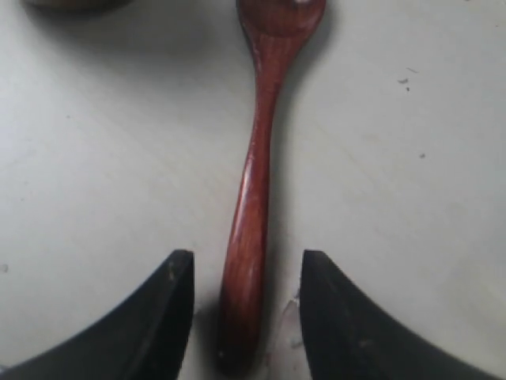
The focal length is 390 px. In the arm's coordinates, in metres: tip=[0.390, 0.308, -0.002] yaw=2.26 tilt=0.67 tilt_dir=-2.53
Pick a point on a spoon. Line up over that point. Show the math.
Spoon: at (278, 27)
Spot straight below the gripper: (247, 278)
Error right in the image ≈ 0.011 m
Error up in the image ≈ 0.105 m
Image right, in the arm's axes = (cos(yaw), sin(yaw)) = (cos(2.26), sin(2.26)) = (-0.636, 0.772)
Image up, in the arm's axes = (-sin(yaw), cos(yaw)) = (-0.772, -0.636)
Move = error right * image right + error up * image up = 0.011 * (-0.636, 0.772) + 0.105 * (-0.772, -0.636) = (-0.088, -0.058) m
Target = tip + move = (0.390, 0.308) + (-0.088, -0.058) = (0.302, 0.250) m
Length of the move = sqrt((-0.088)^2 + (-0.058)^2) = 0.105 m
Already lined up (within 0.02 m)? 0.105 >= 0.02, so no
